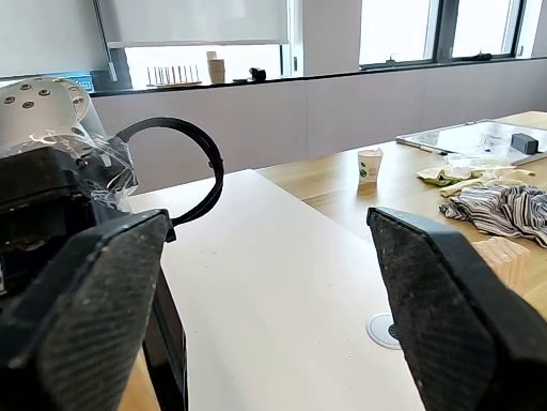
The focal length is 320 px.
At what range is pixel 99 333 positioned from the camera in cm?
6.4

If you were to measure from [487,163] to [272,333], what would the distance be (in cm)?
68.1

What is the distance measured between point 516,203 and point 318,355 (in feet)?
1.446

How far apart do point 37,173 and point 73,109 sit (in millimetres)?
100

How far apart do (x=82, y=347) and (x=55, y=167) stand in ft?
0.271

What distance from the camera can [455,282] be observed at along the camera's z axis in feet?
0.201

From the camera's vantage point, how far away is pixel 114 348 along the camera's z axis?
6.9 cm

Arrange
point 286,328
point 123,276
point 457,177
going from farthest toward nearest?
point 457,177 > point 286,328 > point 123,276

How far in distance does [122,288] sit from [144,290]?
0.042 feet

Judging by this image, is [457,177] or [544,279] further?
[457,177]

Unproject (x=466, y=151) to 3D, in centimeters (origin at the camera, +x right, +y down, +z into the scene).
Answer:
(52.5, -14.7, 90.6)

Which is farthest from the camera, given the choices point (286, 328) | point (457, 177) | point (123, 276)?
point (457, 177)

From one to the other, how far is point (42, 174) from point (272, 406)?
12.00 inches

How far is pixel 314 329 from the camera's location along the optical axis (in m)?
0.406

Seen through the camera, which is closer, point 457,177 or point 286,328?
point 286,328

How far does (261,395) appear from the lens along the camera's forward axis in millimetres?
332

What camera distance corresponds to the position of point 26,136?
0.555 feet

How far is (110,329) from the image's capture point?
6.7cm

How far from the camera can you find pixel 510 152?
872mm

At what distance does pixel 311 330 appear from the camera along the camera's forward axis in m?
0.405

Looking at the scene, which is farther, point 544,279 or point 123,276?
point 544,279

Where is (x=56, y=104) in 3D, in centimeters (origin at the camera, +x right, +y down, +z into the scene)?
(-12.9, -6.0, 18.9)

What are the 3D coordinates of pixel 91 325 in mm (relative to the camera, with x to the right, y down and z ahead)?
(-35, 23, 61)
